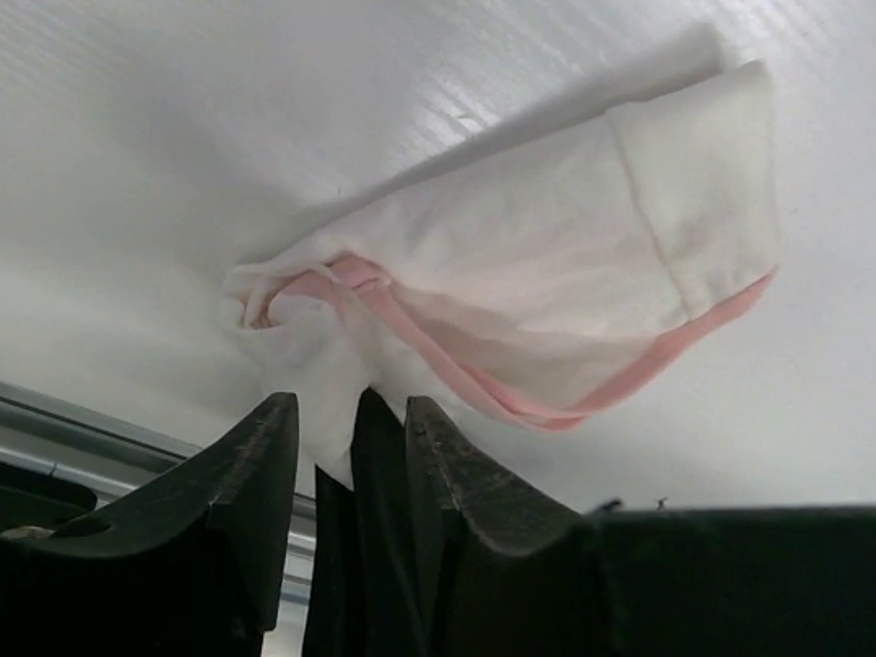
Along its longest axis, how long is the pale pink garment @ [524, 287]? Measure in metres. 0.154 m, roughly.
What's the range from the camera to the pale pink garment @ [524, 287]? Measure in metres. Close to 0.189 m.
